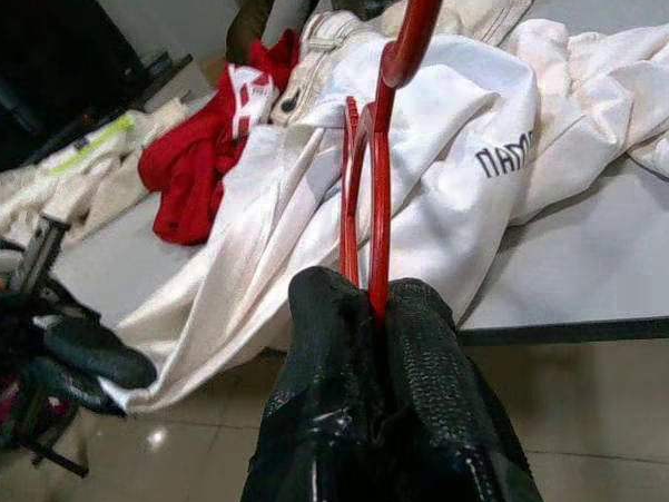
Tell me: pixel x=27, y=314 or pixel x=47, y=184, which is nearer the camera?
pixel x=27, y=314
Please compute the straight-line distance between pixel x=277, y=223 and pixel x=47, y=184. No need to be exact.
around 70 cm
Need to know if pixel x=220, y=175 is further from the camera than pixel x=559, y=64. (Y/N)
Y
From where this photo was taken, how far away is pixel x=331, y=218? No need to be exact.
around 25 cm
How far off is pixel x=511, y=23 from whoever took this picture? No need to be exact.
around 49 cm
